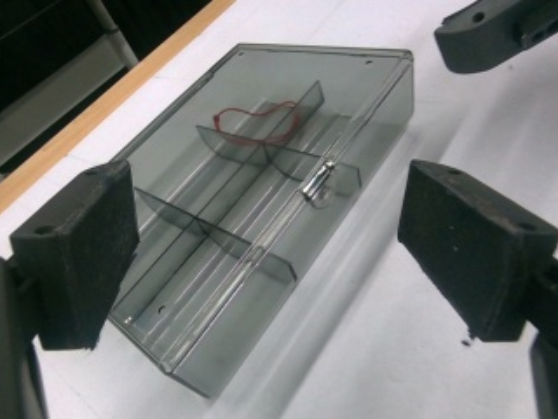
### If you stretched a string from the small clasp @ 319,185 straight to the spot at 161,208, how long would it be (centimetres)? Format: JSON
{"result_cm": 10.6}

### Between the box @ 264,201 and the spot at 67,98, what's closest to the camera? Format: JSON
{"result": "box @ 264,201"}

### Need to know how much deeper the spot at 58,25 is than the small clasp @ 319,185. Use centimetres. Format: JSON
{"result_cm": 126.7}

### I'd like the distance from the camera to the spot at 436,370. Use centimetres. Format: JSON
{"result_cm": 14.2}

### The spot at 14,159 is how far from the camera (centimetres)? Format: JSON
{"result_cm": 144.9}

